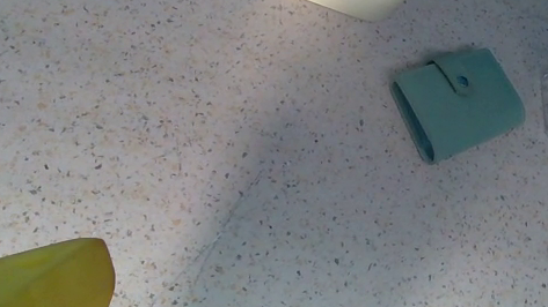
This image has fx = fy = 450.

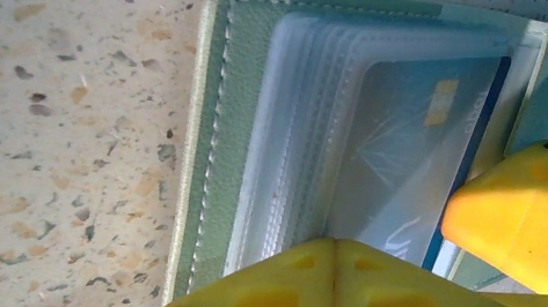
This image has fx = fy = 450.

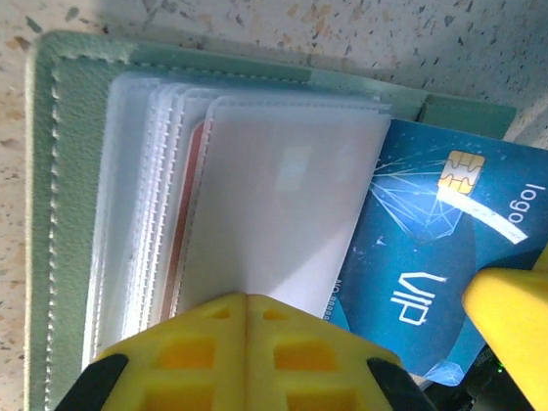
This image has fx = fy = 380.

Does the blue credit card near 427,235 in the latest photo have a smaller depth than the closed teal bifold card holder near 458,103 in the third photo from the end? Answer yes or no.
yes

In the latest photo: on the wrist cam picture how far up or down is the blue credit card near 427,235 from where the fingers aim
11 millimetres up

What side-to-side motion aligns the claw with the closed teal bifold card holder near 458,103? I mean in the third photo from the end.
99 millimetres right

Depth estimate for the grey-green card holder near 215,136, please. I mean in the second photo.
78 millimetres

